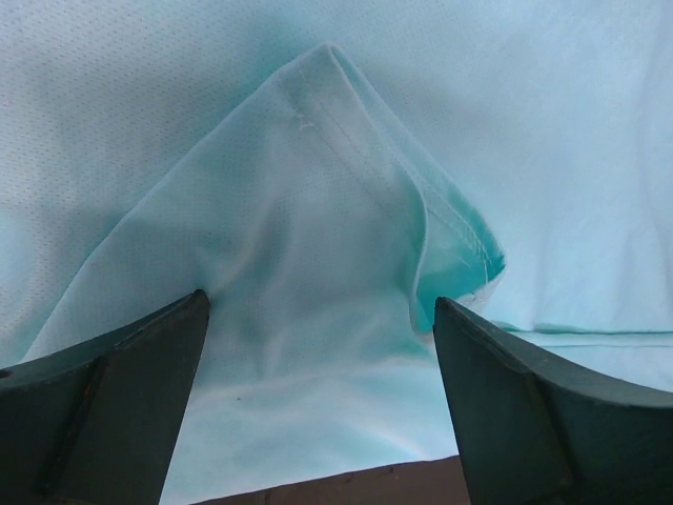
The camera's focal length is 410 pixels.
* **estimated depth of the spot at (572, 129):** 0.186 metres
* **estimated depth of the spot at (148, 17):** 0.107 metres
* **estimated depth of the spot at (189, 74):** 0.117 metres
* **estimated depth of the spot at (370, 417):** 0.216 metres
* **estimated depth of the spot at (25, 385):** 0.067 metres
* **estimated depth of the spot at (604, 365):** 0.302 metres
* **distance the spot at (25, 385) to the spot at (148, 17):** 0.093 metres
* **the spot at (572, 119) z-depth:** 0.182 metres
